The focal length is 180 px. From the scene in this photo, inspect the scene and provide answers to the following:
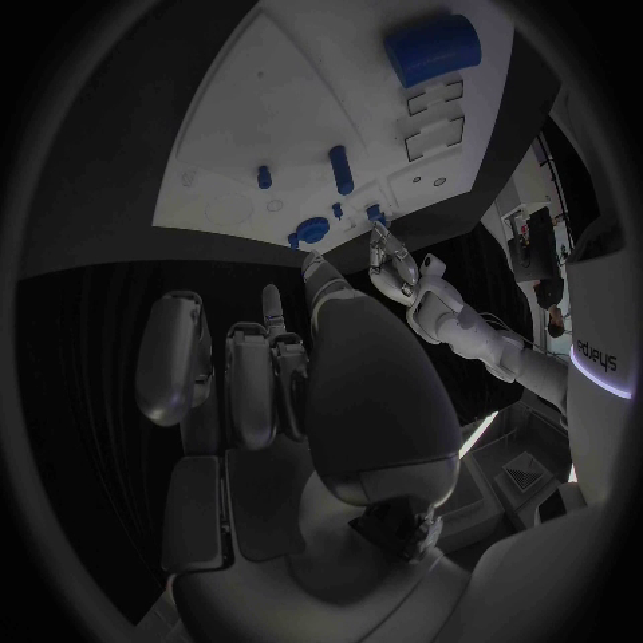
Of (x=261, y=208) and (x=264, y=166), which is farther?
(x=261, y=208)

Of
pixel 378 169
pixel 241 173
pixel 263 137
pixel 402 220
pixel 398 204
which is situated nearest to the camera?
pixel 263 137

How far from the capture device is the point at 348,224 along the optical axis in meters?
0.34

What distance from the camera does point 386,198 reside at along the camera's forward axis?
0.853 ft

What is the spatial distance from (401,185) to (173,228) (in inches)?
13.14

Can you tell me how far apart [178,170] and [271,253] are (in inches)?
11.09

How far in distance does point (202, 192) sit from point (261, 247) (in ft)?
0.62

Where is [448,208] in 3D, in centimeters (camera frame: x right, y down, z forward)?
(31.1, -21.6, 33.0)

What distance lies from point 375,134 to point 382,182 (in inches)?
3.51

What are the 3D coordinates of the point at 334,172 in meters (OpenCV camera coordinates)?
(0.016, -0.112, 0.147)

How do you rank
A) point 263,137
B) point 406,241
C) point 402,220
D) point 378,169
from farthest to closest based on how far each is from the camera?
point 406,241, point 402,220, point 378,169, point 263,137

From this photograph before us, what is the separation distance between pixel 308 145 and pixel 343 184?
1.71 inches

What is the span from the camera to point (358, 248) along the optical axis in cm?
52.7

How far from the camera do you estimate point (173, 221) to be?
0.17 metres

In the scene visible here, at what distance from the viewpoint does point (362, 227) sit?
1.227ft

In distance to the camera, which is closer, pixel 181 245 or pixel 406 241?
pixel 181 245

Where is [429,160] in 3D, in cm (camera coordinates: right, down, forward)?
(14.9, -17.3, 17.6)

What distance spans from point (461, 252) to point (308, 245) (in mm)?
1245

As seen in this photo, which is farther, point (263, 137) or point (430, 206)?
point (430, 206)

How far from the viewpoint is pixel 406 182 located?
220mm

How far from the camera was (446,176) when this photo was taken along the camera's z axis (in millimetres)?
204

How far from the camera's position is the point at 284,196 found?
8.52 inches

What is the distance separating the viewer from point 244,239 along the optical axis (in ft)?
0.95
